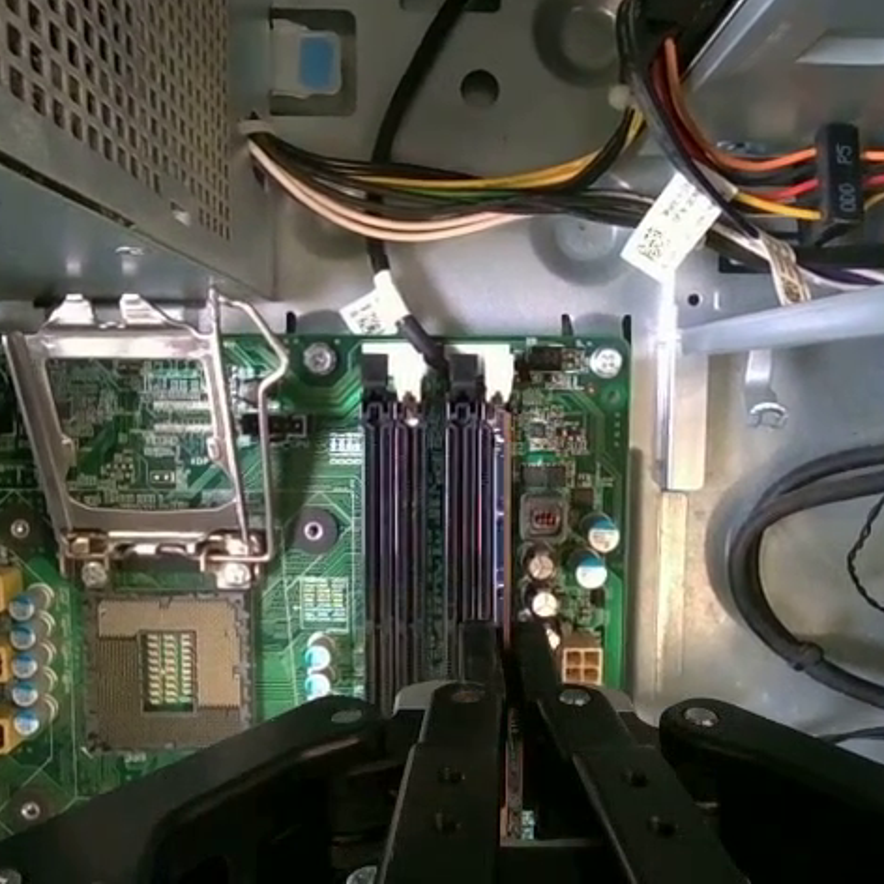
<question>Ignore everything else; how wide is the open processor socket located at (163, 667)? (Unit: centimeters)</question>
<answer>4.0</answer>
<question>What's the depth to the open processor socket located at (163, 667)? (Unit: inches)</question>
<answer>7.5</answer>
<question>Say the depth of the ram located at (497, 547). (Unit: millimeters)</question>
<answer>177</answer>
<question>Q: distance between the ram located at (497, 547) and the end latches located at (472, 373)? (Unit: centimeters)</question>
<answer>4.2</answer>
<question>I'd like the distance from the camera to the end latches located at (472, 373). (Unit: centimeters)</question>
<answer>16.7</answer>
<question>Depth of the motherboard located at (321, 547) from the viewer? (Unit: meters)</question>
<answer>0.189</answer>
